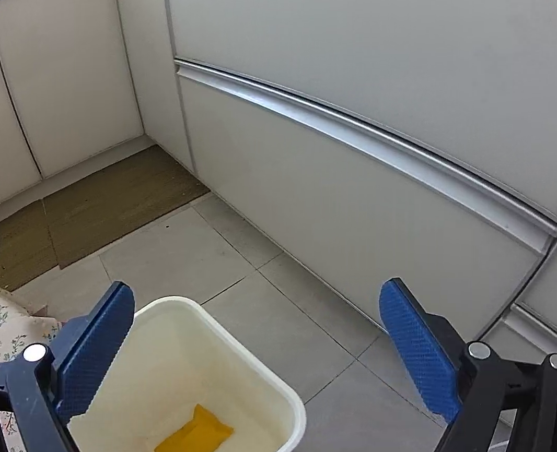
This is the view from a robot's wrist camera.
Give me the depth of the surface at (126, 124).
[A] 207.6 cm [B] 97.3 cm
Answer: B
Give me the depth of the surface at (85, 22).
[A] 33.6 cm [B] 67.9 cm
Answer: B
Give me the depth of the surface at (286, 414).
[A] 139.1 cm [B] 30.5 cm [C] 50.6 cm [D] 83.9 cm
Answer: B
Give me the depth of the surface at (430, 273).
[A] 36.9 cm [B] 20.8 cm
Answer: A
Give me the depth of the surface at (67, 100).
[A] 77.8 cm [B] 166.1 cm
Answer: A
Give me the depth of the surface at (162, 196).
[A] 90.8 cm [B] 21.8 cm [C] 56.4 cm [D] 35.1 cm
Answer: A
